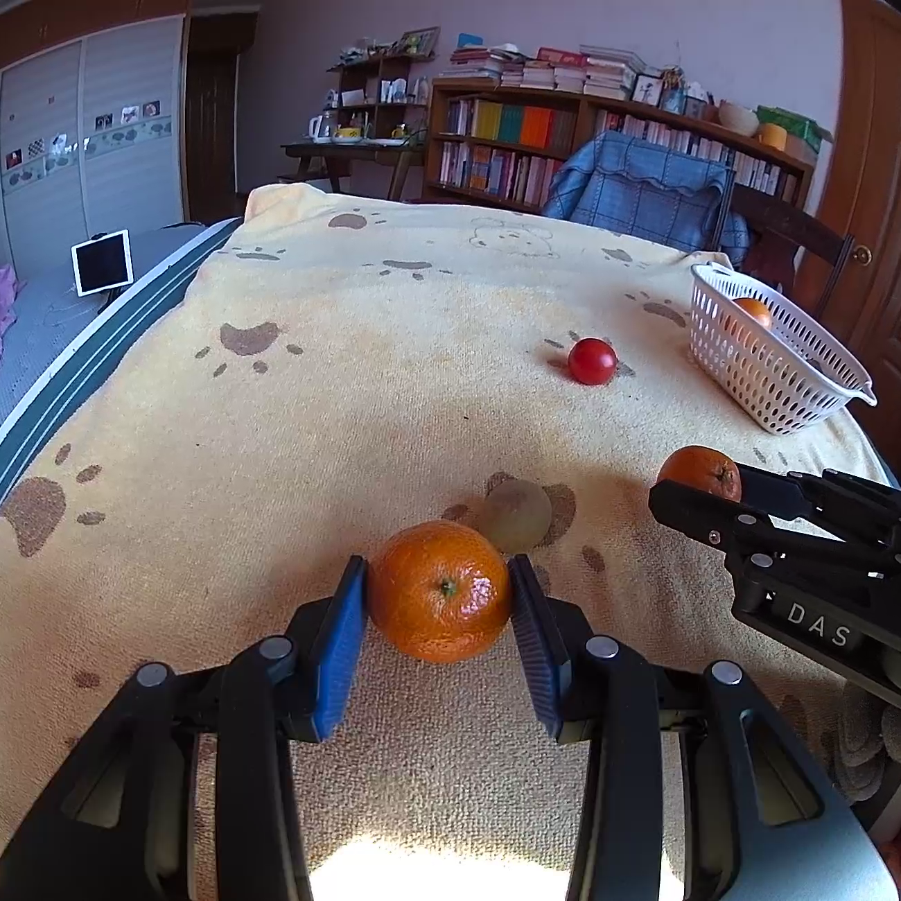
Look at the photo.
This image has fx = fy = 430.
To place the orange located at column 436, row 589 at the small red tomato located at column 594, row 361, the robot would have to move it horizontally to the right in the image.
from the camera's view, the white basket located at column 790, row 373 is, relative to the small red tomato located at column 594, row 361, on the right.
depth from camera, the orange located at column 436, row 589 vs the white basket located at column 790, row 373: closer
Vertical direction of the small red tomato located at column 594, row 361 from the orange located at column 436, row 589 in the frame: up
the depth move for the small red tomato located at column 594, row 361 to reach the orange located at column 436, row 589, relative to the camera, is closer
